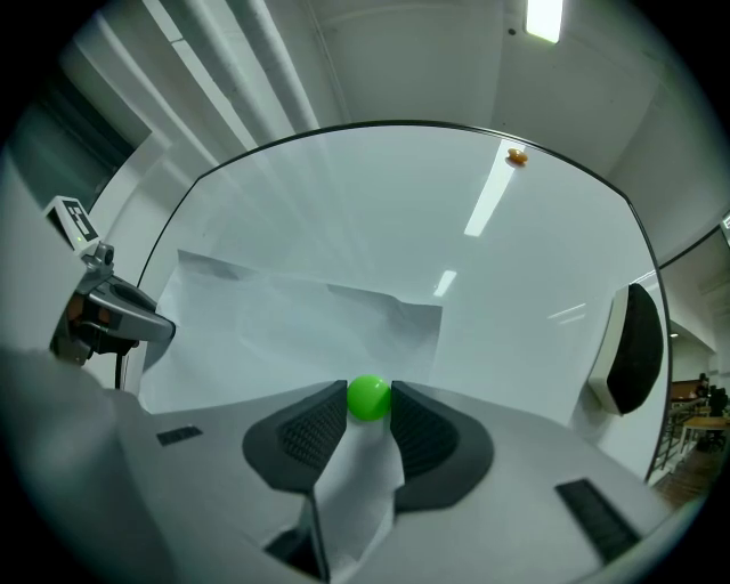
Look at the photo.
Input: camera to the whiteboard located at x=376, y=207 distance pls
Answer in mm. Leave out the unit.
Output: 161
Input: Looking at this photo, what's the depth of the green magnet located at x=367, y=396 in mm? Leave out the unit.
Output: 105
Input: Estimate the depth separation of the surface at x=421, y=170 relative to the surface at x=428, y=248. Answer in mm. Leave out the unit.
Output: 34
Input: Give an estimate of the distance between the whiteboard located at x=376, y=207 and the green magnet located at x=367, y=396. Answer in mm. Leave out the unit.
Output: 165
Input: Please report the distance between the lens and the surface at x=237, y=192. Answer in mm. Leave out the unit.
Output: 245
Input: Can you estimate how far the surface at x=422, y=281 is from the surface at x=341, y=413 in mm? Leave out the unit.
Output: 109
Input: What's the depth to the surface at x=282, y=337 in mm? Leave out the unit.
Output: 133
